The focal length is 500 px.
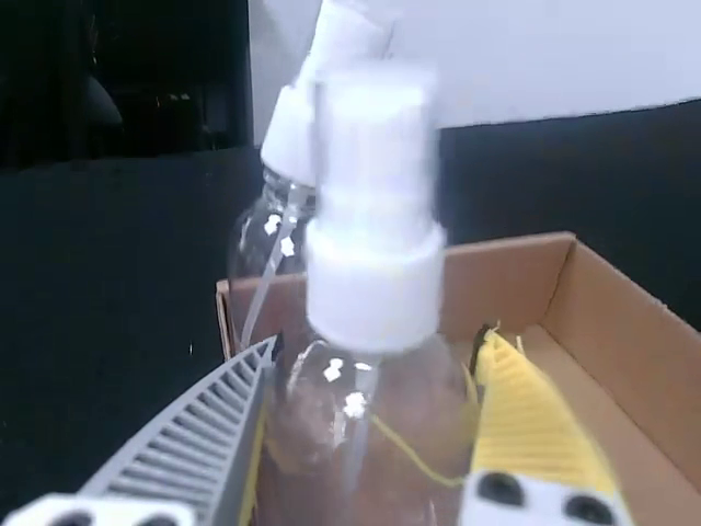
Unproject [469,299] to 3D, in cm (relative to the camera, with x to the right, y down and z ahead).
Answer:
(5.8, 1.9, 22.0)

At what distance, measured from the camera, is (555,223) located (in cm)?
35.3

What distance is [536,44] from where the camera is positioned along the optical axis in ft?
2.81

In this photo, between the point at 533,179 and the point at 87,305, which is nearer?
the point at 87,305

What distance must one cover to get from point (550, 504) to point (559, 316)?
0.17m

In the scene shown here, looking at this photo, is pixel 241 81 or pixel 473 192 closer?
pixel 473 192

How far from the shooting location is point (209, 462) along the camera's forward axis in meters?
0.09

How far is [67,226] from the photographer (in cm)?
30.0

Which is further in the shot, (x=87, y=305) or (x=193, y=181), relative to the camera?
(x=193, y=181)

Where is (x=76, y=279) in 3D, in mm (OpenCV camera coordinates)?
(-137, 12, 262)

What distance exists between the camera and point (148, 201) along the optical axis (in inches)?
13.00

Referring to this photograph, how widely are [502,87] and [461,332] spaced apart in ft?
2.73

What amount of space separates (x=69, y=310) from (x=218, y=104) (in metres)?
1.40

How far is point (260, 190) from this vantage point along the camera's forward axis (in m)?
0.35

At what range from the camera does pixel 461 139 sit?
1.502 feet

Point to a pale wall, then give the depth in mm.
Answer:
(569, 50), 802 mm

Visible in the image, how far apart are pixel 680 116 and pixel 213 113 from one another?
127.0cm

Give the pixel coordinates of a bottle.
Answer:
(372, 423)

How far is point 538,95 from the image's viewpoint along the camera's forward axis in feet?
2.87
